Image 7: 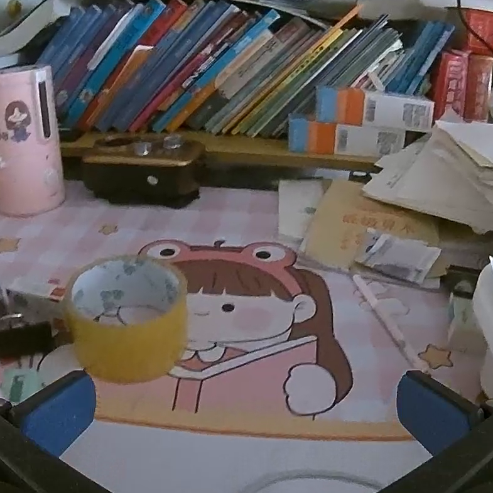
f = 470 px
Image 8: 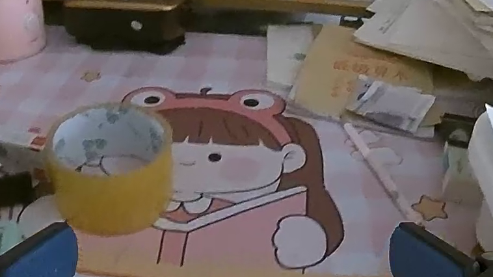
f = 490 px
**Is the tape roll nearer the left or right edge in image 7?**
left

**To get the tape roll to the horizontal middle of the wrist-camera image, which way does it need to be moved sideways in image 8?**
right

